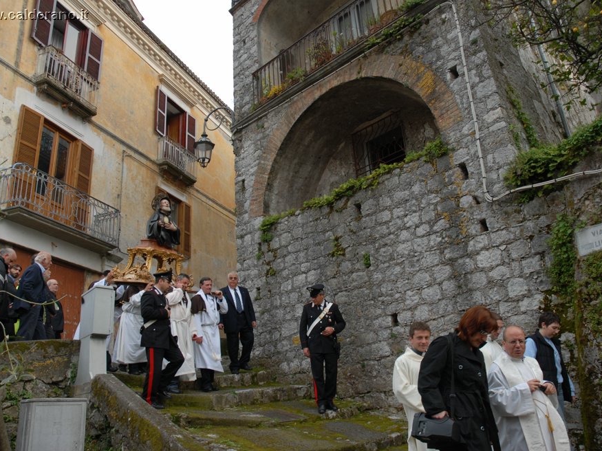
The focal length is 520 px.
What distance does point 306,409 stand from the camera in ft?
22.5

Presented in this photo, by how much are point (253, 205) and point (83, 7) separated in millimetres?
7943

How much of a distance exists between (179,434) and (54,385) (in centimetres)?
234

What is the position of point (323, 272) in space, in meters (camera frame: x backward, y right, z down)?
(-8.90, 0.39, 0.80)

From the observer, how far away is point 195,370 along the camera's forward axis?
687 cm

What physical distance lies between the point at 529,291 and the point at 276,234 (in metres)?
4.87

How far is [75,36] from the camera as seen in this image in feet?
44.4

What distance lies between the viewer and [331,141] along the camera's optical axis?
1070 cm

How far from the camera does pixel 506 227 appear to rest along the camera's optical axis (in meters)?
6.80

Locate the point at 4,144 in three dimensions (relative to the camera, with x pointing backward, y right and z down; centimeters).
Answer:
(-1090, -610, -166)

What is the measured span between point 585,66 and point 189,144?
40.2ft

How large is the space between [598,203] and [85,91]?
11.8 metres

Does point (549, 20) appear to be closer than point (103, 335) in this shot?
No

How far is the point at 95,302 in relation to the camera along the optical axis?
241 inches

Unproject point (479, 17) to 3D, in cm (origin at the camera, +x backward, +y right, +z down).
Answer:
(-815, 280, -325)

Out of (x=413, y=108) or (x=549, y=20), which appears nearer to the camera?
(x=549, y=20)

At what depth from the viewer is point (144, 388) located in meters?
5.74

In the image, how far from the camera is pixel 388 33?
29.2 ft

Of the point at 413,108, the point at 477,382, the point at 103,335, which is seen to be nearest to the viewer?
the point at 477,382

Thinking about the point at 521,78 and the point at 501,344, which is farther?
the point at 521,78

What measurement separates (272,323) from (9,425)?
478 cm

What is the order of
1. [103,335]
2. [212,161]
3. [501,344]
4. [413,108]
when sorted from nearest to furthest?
1. [501,344]
2. [103,335]
3. [413,108]
4. [212,161]

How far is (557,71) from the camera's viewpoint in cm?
765
